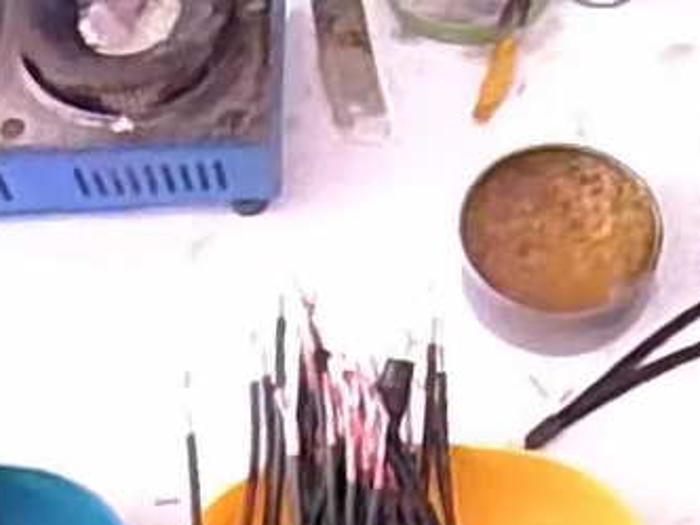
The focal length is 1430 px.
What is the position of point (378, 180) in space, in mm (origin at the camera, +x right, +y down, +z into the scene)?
(10, -28, 491)

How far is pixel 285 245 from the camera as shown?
0.484 m

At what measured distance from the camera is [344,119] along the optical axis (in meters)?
0.502

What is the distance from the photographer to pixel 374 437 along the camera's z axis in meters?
0.393

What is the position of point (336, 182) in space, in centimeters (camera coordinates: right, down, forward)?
(-0.4, -2.8, 49.2)

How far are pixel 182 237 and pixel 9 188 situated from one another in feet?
0.190

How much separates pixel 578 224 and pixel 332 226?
85 millimetres

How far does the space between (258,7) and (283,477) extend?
0.160m

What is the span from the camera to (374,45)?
51.7cm

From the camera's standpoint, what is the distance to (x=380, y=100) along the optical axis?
1.654ft

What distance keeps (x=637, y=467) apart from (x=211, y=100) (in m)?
0.176

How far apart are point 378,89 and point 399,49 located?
0.019 meters

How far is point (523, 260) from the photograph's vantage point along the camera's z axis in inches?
17.83

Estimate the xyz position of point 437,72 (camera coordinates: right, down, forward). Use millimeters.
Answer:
(32, -68, 508)

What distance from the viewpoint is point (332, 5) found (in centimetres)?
52.8

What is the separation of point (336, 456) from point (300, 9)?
0.653 ft

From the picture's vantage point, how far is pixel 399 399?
0.399 metres

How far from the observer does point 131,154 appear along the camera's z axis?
45.6 cm
